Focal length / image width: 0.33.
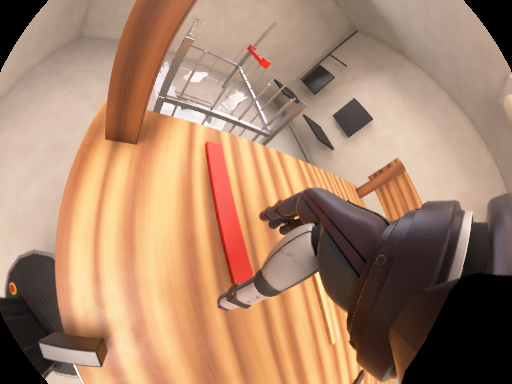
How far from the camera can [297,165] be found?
0.46m

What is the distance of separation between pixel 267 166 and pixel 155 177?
230 millimetres

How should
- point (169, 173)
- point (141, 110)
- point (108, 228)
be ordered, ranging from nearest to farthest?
point (108, 228)
point (141, 110)
point (169, 173)

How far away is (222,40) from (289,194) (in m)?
3.09

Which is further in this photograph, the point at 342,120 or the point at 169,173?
the point at 342,120

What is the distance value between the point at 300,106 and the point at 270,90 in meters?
3.21

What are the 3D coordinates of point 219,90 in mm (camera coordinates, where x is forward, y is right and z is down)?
(2148, -533, -1483)

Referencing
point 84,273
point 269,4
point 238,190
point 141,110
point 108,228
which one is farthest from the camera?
point 269,4

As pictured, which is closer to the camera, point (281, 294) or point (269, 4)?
point (281, 294)

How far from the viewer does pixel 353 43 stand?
1945 mm

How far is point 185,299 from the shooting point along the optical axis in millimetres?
142

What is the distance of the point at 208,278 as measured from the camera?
0.17 meters

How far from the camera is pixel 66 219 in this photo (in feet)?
0.30

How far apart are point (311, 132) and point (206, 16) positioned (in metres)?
2.67

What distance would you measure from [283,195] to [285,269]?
274mm

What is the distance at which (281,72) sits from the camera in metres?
2.84

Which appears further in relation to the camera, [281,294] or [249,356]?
[281,294]

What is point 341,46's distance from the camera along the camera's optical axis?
7.055 ft

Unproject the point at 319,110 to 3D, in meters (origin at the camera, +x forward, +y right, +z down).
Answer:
(2.586, 1.103, -1.415)

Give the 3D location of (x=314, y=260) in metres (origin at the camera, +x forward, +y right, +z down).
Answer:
(0.069, 0.026, 0.030)

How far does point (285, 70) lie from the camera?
9.203 feet

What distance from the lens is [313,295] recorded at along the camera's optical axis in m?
0.26

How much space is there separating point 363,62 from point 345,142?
156.7 cm
